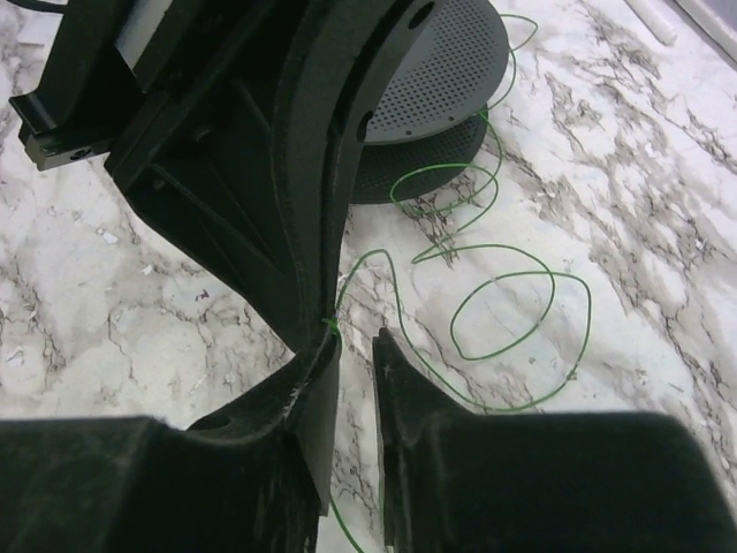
Q1. Gripper pointing at the grey perforated spool at <449, 75> with under 3 cm of offset from its axis?
A1. No

Q2. I need the approach-axis distance from the fingertips to the grey perforated spool at <449, 75>. Give it in centimeters. Roughly is fine. Digits only.
A2. 22

